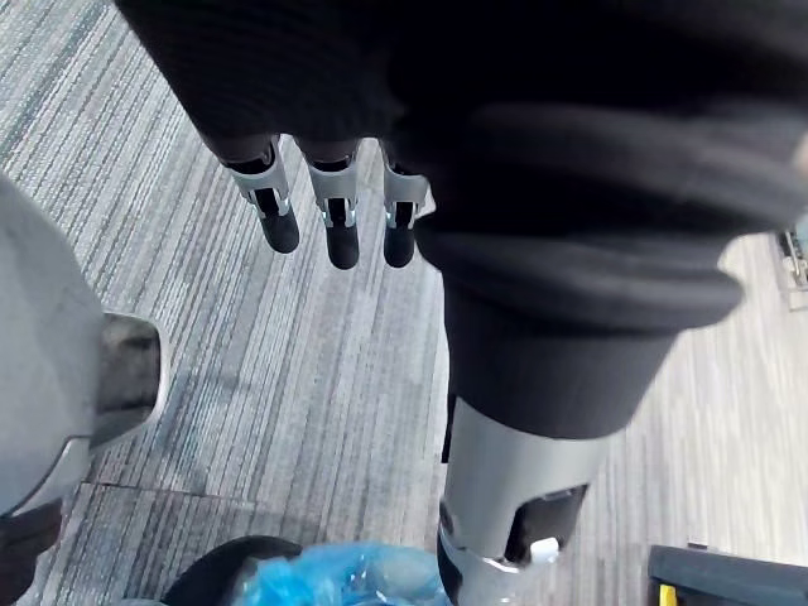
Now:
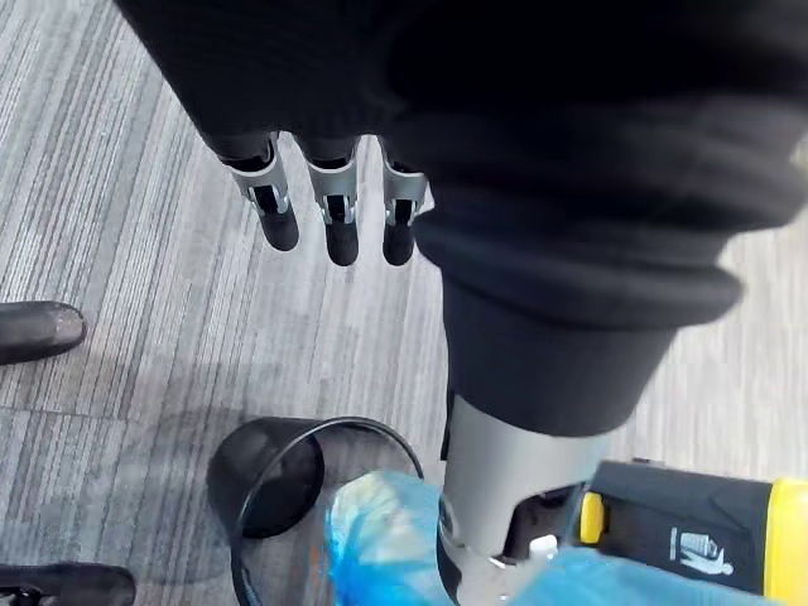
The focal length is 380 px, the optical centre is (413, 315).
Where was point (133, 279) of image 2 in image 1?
[275, 336]
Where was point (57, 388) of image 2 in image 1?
[188, 462]
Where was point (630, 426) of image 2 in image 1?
[681, 507]
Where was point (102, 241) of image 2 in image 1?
[250, 294]
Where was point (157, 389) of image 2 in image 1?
[288, 464]
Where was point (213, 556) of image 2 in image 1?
out of view
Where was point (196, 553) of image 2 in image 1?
out of view
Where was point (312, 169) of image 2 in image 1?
on the gripper
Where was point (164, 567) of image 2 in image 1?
out of view
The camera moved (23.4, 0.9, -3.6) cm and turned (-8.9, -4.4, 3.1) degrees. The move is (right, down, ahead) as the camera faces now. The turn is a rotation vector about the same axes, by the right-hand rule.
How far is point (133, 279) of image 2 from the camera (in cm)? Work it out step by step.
Same point in image 1: (275, 336)
Lens distortion: small
With the camera's turn undone = (275, 336) rotated by (8.9, 4.4, -3.1) degrees = (307, 284)
Shift in x = 307 - 133 = 174 px
Pixels from centre = 307 - 413 = -106 px
Depth = (focal length · move right - pixels from centre · move ahead) / shift = (380 · 23.4 - (-106) · (-3.6)) / 174 = (8892 - 381.6) / 174 = 8510.4 / 174 = 48.9 cm
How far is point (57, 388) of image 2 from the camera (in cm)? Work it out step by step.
Same point in image 1: (188, 462)
Lens distortion: small
With the camera's turn undone = (188, 462) rotated by (8.9, 4.4, -3.1) degrees = (241, 403)
Shift in x = 241 - 57 = 184 px
Pixels from centre = 241 - 413 = -172 px
Depth = (focal length · move right - pixels from centre · move ahead) / shift = (380 · 23.4 - (-172) · (-3.6)) / 184 = (8892 - 619.2) / 184 = 8272.8 / 184 = 45.0 cm
